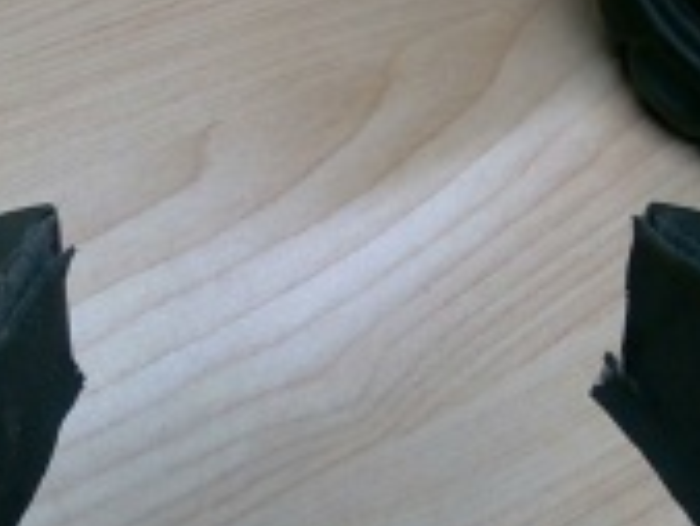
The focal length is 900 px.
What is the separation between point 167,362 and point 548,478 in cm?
7.7

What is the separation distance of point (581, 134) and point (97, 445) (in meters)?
0.137

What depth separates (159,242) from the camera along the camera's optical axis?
0.191m

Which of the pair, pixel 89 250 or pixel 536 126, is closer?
pixel 89 250

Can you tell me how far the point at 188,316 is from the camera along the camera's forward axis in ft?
0.596

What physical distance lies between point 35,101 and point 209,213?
2.04 inches

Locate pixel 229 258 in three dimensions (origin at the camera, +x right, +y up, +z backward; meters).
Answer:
(-0.026, 0.001, -0.191)

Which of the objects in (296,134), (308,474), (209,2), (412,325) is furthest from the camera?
(209,2)

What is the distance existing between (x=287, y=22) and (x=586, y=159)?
8.3 centimetres

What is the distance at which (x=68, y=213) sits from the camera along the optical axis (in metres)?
0.191

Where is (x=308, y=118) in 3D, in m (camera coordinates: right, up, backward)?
(-0.010, 0.035, -0.216)

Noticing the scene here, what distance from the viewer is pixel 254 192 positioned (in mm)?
202

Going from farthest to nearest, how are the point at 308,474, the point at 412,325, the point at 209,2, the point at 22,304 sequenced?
1. the point at 209,2
2. the point at 412,325
3. the point at 308,474
4. the point at 22,304

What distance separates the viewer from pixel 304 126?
0.705ft

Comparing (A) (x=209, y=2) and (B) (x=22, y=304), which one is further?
(A) (x=209, y=2)

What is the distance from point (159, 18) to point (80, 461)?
11.9 cm

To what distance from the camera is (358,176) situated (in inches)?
8.21

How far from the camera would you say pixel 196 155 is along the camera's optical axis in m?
0.205

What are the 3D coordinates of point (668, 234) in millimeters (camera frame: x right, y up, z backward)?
(34, 3, -99)

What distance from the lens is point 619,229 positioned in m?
0.211

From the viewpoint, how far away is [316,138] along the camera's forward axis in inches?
8.39

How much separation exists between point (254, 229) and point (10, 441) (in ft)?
0.380

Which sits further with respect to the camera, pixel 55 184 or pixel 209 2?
pixel 209 2
